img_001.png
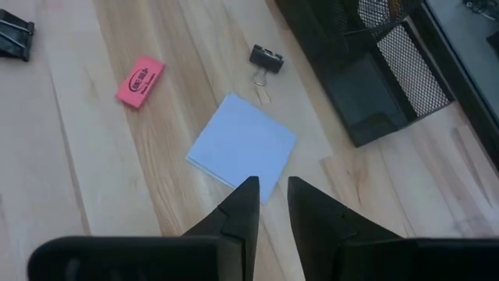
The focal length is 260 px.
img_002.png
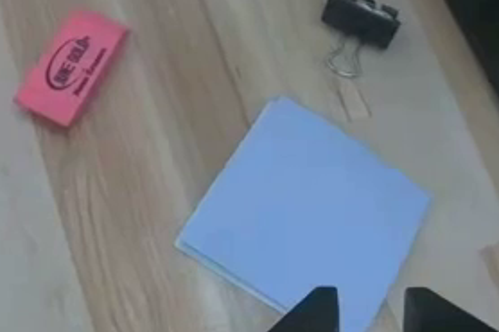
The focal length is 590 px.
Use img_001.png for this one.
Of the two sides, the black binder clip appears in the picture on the left.
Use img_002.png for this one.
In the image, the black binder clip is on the right.
